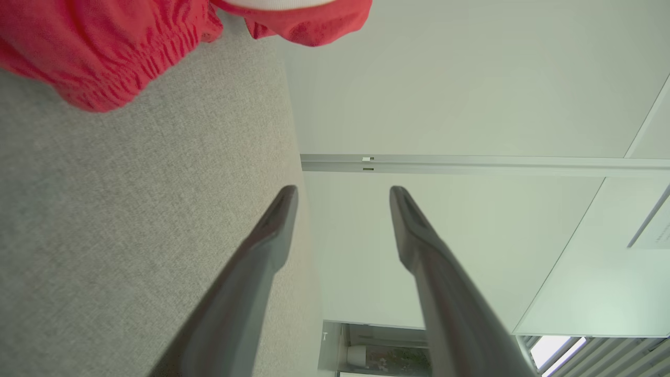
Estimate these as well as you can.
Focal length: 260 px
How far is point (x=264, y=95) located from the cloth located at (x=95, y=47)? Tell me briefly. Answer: Somewhere around 21.8 centimeters.
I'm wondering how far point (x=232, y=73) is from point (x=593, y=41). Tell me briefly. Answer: About 80.5 centimeters, straight-line.
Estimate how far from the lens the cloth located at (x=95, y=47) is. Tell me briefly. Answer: 7.5 centimeters or so.
